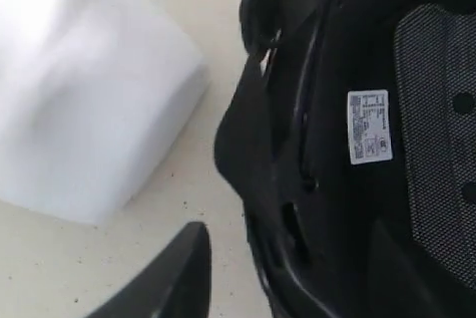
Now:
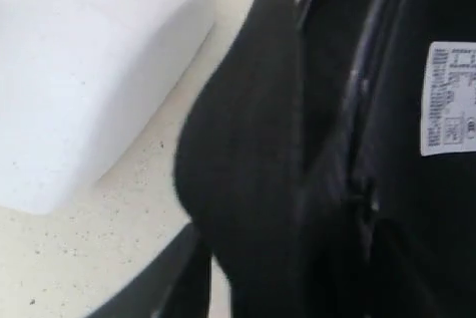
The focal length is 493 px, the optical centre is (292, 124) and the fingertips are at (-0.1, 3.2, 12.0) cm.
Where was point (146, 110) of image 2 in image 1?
[161, 152]
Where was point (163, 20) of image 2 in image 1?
[177, 86]
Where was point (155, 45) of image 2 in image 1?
[172, 102]
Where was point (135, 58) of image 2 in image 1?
[160, 111]
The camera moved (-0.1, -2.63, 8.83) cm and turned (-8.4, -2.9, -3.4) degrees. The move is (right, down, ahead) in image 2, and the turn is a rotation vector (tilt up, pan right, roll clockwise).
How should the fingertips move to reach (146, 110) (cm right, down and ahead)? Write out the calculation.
In image 1: (161, 152)
Lens distortion: small
With the camera's turn undone = (161, 152) rotated by (8.4, 2.9, 3.4) degrees = (188, 73)
Parallax in x = 188 - 146 = 42 px
Pixels from centre = 188 - 292 = -104 px
Depth = (focal length * move right - pixels from centre * move ahead) / parallax = (493 * (-0.1) - (-104) * 8.83) / 42 = (-49.3 - (-918.32)) / 42 = 869.02 / 42 = 20.7 cm
Right of the camera = (x - centre x) * depth / focal length = (146 - 292) * 20.7 / 493 = -6.1 cm
Down from the camera = (y - centre y) * depth / focal length = (110 - 124) * 20.7 / 493 = -0.6 cm
From the fingertips = (right, down, depth) - fingertips = (-6.1, -0.6, 20.7) - (-0.1, 3.2, 12.0) = (-6.0, -3.8, 8.7) cm
Would closing now pinch that exact spot? no
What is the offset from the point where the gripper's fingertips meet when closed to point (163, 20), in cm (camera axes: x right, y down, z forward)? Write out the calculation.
In image 1: (177, 86)
Lens distortion: small
With the camera's turn undone = (177, 86) rotated by (8.4, 2.9, 3.4) degrees = (205, 7)
Parallax in x = 205 - 163 = 42 px
Pixels from centre = 205 - 292 = -87 px
Depth = (focal length * move right - pixels from centre * move ahead) / parallax = (493 * (-0.1) - (-87) * 8.83) / 42 = (-49.3 - (-768.21)) / 42 = 718.91 / 42 = 17.1 cm
Right of the camera = (x - centre x) * depth / focal length = (163 - 292) * 17.1 / 493 = -4.5 cm
Down from the camera = (y - centre y) * depth / focal length = (20 - 124) * 17.1 / 493 = -3.6 cm
From the fingertips = (right, down, depth) - fingertips = (-4.5, -3.6, 17.1) - (-0.1, 3.2, 12.0) = (-4.4, -6.8, 5.1) cm
Would closing now pinch that exact spot? no
